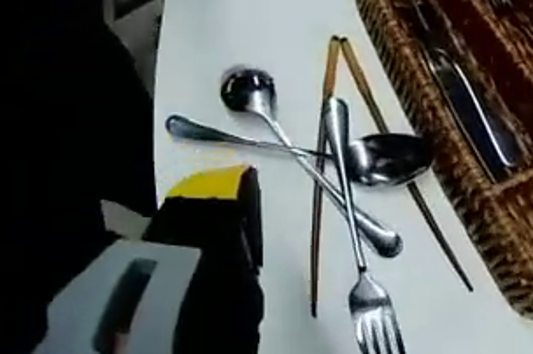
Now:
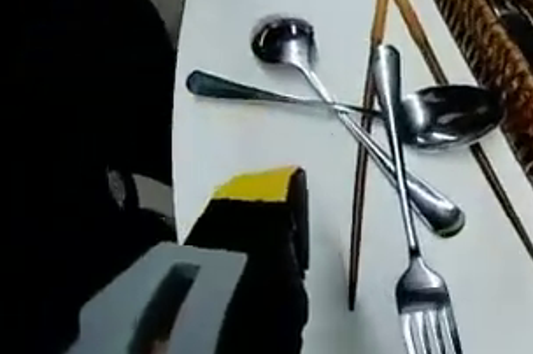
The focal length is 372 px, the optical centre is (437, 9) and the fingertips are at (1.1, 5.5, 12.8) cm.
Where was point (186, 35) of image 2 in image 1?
[161, 82]
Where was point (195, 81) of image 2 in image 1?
[173, 124]
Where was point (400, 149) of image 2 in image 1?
[349, 186]
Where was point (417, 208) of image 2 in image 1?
[364, 235]
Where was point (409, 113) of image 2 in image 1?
[355, 156]
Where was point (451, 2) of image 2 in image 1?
[392, 60]
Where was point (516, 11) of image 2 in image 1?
[449, 66]
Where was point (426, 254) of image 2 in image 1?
[373, 271]
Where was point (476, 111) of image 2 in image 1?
[405, 158]
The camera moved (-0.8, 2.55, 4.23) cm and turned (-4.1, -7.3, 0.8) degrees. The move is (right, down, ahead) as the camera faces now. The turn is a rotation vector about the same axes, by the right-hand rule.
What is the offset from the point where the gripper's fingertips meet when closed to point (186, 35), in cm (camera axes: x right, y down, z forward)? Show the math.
Match in image 1: (161, 82)
Lens distortion: too large to triangulate
Estimated depth: about 24.2 cm
Right of the camera: about -19.7 cm
Down from the camera: about 2.1 cm
Offset = (right, down, depth) - fingertips = (-19.7, 2.1, 24.2) - (1.1, 5.5, 12.8) = (-20.8, -3.4, 11.4) cm
If I closed now, would that point be between the fingertips? no
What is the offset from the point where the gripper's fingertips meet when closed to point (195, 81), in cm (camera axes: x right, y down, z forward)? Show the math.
Match in image 1: (173, 124)
Lens distortion: too large to triangulate
Estimated depth: about 20.2 cm
Right of the camera: about -15.8 cm
Down from the camera: about 4.7 cm
Offset = (right, down, depth) - fingertips = (-15.8, 4.7, 20.2) - (1.1, 5.5, 12.8) = (-16.9, -0.8, 7.4) cm
If I closed now, would that point be between the fingertips? no
